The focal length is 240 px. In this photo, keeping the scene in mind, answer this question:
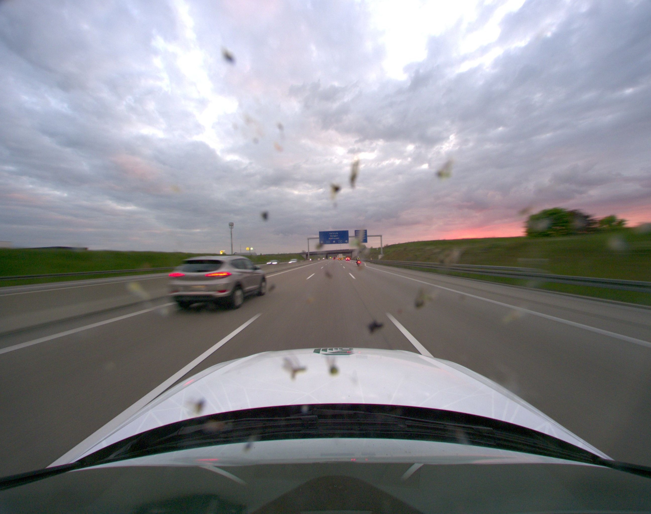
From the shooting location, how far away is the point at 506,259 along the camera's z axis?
19.0 metres

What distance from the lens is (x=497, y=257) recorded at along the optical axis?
2031 centimetres

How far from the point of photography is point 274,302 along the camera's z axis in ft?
27.2

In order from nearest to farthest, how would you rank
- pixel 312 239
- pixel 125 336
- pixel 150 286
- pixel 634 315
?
pixel 150 286
pixel 125 336
pixel 634 315
pixel 312 239

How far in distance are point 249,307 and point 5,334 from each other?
493cm

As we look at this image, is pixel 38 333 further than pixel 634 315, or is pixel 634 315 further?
pixel 634 315

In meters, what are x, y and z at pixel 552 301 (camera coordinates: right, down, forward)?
(7.20, 1.47, 7.90)

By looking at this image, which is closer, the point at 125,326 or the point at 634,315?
the point at 125,326

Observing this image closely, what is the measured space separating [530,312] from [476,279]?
31.7 feet

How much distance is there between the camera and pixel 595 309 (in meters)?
6.69

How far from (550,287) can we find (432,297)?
5.86 meters

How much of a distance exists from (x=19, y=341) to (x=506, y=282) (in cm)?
1737

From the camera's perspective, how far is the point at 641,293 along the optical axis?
7563 millimetres

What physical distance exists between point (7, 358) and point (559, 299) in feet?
44.8

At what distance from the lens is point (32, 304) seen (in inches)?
223

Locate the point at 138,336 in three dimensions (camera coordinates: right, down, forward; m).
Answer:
(-3.73, 1.56, 4.75)

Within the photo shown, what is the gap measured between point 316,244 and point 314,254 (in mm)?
3253

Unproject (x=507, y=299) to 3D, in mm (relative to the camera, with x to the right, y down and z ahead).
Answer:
(6144, 1488, 8439)

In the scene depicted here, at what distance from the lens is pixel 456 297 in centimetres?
897

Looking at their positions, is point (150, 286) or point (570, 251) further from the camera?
point (570, 251)

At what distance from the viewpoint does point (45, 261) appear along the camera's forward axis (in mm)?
26055

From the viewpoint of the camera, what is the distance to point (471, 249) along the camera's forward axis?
25.4m

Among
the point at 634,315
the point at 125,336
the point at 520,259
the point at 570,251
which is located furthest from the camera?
the point at 520,259
